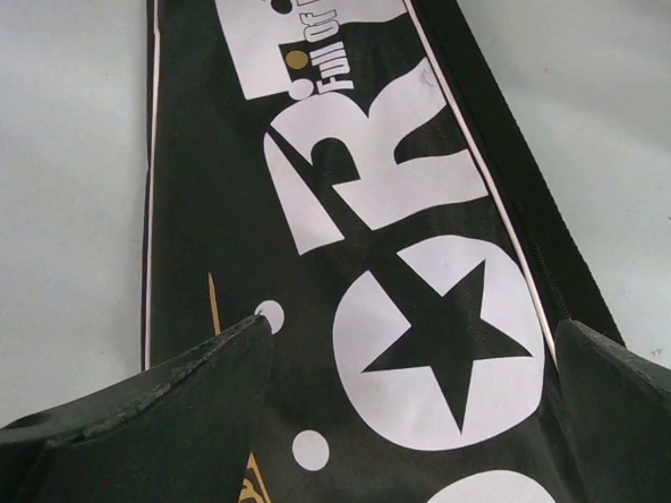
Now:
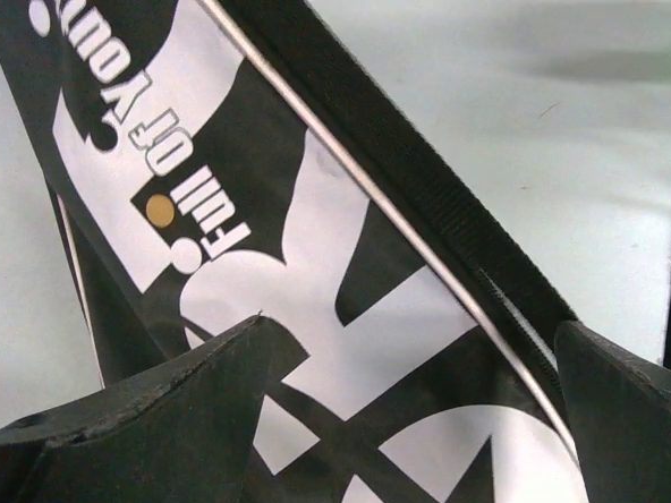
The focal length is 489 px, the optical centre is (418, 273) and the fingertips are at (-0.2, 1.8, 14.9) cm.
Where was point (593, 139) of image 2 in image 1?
out of view
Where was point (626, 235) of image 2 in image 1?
out of view
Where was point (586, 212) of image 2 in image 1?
out of view
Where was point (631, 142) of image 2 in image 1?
out of view
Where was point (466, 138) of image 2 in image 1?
[615, 149]
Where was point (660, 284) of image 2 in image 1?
out of view
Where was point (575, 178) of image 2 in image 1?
out of view
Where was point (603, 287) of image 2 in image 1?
out of view
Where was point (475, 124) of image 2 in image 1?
[628, 134]
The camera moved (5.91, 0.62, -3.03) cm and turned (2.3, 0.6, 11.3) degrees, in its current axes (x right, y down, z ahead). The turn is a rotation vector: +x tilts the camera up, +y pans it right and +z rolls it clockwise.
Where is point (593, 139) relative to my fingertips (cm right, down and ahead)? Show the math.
Match in image 1: out of view, so can't triangulate
Depth by eye ≈ 28.2 cm
Right of the camera = (x - centre x) × depth / focal length = (593 - 418) × 28.2 / 489 = 10.1 cm
Down from the camera = (y - centre y) × depth / focal length = (139 - 273) × 28.2 / 489 = -7.7 cm
Offset = (right, down, depth) - fingertips = (10.1, -7.7, 28.2) - (-0.2, 1.8, 14.9) = (10.3, -9.5, 13.3) cm
Between the fingers? no
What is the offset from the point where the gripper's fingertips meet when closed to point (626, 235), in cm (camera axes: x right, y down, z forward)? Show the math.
Match in image 1: out of view, so can't triangulate
Depth by eye ≈ 27.0 cm
Right of the camera = (x - centre x) × depth / focal length = (626 - 418) × 27.0 / 489 = 11.5 cm
Down from the camera = (y - centre y) × depth / focal length = (235 - 273) × 27.0 / 489 = -2.1 cm
Offset = (right, down, depth) - fingertips = (11.5, -2.1, 27.0) - (-0.2, 1.8, 14.9) = (11.7, -3.9, 12.1) cm
Between the fingers? no
